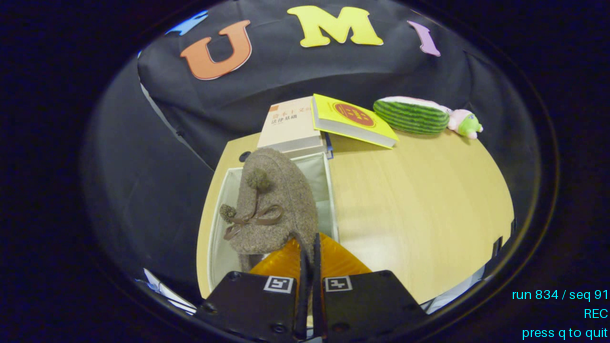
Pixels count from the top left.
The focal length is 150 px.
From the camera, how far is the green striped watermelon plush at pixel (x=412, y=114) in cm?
36.4
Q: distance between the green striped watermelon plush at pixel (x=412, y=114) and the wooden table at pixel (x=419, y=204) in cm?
31.1
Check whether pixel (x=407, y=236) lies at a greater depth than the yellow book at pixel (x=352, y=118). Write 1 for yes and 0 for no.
0
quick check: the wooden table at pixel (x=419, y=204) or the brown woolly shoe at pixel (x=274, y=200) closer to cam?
brown woolly shoe
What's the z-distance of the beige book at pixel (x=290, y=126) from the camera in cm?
39.1
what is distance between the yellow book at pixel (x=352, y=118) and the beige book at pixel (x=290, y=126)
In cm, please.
16.7
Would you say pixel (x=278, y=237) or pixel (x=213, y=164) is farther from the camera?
pixel (x=213, y=164)
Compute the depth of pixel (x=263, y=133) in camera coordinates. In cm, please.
39.8
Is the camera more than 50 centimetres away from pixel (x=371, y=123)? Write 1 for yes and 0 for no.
0
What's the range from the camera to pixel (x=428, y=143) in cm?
41.0
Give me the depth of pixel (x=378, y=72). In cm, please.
45.9
